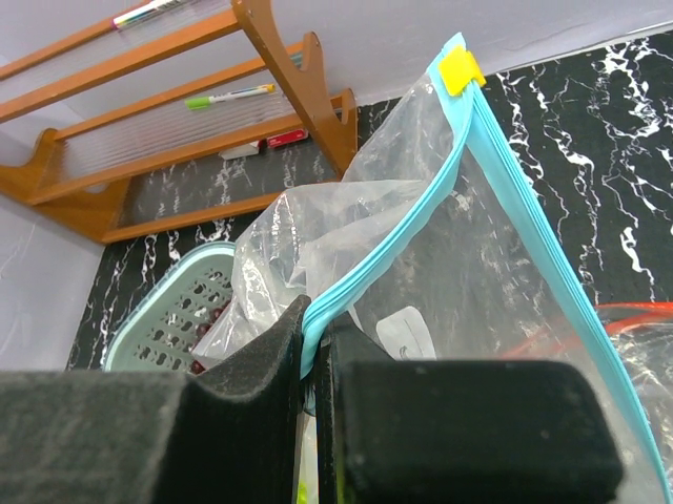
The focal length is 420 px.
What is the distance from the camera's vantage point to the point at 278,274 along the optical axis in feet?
0.636

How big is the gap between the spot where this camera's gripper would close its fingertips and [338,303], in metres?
0.033

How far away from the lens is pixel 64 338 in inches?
27.26

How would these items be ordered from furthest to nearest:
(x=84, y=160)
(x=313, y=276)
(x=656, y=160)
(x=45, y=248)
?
1. (x=45, y=248)
2. (x=84, y=160)
3. (x=656, y=160)
4. (x=313, y=276)

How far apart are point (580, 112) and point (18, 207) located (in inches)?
33.00

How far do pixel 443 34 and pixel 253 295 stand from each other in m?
0.544

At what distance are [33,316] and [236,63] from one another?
520mm

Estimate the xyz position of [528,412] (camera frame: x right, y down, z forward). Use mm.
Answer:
(15, 12, 32)

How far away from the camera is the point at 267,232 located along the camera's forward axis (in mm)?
202

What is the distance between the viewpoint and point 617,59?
53.3 cm

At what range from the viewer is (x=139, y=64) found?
15.73 inches

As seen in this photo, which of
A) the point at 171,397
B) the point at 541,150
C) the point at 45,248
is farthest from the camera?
the point at 45,248

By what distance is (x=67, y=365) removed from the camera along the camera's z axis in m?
0.671

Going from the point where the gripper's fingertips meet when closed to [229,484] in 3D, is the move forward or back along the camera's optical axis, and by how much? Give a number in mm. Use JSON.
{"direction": "back", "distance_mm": 99}

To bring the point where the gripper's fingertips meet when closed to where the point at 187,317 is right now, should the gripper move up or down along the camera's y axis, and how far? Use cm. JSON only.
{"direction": "down", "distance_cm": 5.1}

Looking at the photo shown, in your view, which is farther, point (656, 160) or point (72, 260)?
point (72, 260)

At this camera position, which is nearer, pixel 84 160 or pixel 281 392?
pixel 281 392

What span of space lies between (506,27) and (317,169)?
1.082ft

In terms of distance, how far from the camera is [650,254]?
424mm

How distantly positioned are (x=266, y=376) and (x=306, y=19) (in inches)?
23.97

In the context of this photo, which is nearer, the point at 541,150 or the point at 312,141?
the point at 541,150

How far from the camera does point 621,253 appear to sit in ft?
1.424

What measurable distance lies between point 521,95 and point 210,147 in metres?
0.424

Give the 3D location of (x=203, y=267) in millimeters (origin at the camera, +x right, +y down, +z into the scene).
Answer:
(-138, 12, 425)

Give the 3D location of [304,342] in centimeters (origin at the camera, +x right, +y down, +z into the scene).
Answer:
(-0.9, 2.4, 11.4)

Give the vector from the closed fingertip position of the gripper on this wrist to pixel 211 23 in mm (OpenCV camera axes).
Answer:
(-106, -228, 222)

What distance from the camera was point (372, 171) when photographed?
0.192m
